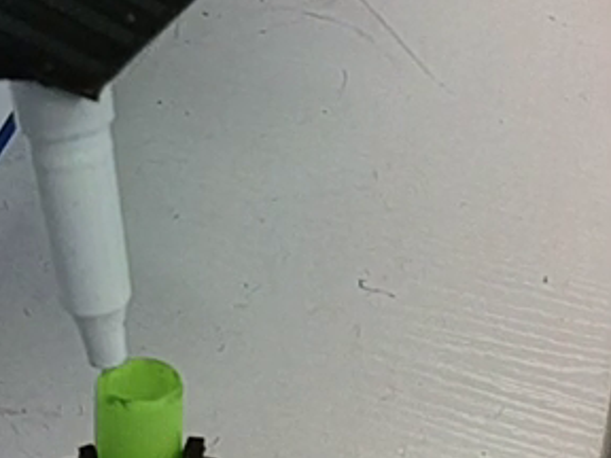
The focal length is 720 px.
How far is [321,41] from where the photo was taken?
1.162 ft

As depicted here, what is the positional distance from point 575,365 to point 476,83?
5.73 inches

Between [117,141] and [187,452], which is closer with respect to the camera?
[187,452]

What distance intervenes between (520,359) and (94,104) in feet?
0.831

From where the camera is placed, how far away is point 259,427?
10.26 inches

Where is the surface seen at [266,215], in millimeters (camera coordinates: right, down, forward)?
(-16, -6, 303)

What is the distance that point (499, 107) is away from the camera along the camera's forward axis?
342 millimetres

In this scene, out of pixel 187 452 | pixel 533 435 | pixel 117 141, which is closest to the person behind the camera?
pixel 187 452

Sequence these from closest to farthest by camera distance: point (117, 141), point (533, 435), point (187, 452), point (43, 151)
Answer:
point (43, 151), point (187, 452), point (533, 435), point (117, 141)

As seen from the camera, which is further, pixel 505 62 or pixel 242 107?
pixel 505 62

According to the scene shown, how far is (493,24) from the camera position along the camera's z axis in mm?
371

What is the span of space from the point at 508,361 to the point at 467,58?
157mm

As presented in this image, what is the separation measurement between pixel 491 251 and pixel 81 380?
0.174m

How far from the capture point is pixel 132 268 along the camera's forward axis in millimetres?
286

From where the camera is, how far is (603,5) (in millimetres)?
387

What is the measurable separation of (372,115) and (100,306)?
0.271 m

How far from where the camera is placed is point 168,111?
1.069 ft

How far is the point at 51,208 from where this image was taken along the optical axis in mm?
67

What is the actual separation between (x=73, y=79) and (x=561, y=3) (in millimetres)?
385

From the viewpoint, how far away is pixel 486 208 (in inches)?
12.35

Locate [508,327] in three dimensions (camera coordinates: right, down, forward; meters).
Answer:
(0.083, 0.041, 0.288)

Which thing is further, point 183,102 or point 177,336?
point 183,102

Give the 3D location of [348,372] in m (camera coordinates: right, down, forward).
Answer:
(0.018, 0.054, 0.274)
